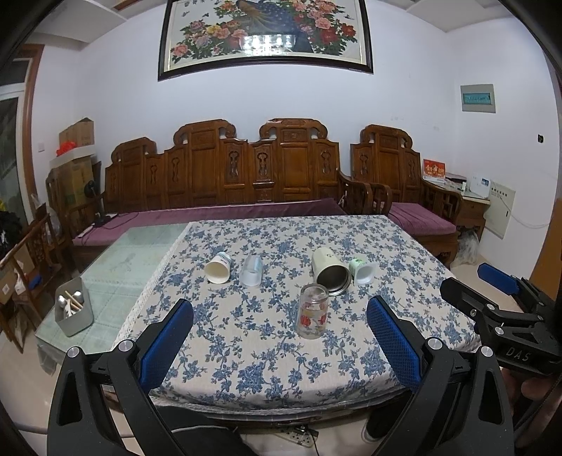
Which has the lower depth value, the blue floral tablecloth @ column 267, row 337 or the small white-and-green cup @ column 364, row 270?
The blue floral tablecloth, it seems.
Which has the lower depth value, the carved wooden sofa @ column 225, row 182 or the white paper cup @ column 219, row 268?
The white paper cup, it seems.
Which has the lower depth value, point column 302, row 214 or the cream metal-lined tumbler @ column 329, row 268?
The cream metal-lined tumbler @ column 329, row 268, it seems.
